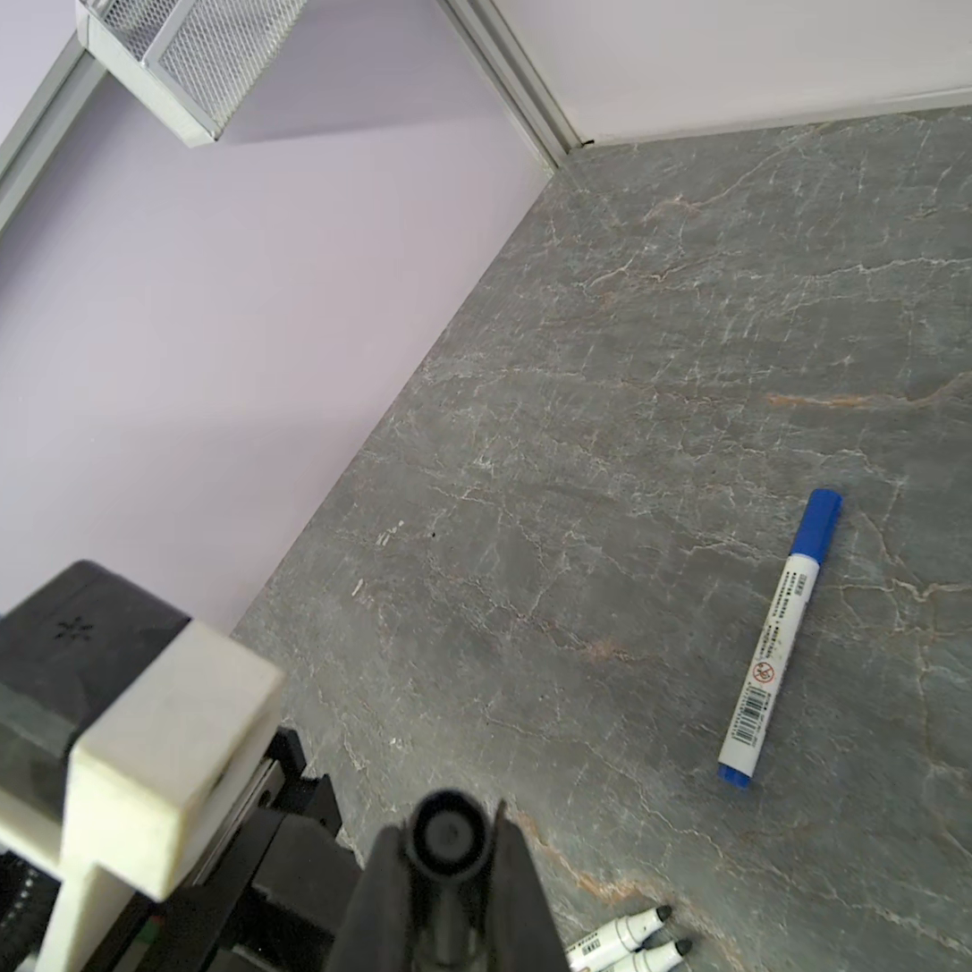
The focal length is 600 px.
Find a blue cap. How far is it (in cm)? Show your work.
Location: (822, 511)
Opposite edges: (807, 556), (829, 489)
Size in the image = sqrt((829 - 807)**2 + (556 - 489)**2) = 71 px
Actual size ~ 3.3 cm
Depth = focal length * actual size / size in the image = 600 * 3.3 / 71 = 27.9 cm
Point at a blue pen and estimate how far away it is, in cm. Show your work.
Location: (745, 739)
Opposite edges: (730, 782), (828, 489)
Size in the image = sqrt((828 - 730)**2 + (782 - 489)**2) = 309 px
Actual size ~ 13.7 cm
Depth = focal length * actual size / size in the image = 600 * 13.7 / 309 = 26.6 cm
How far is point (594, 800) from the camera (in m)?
0.313
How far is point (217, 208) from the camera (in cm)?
58.1
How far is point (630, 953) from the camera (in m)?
0.262
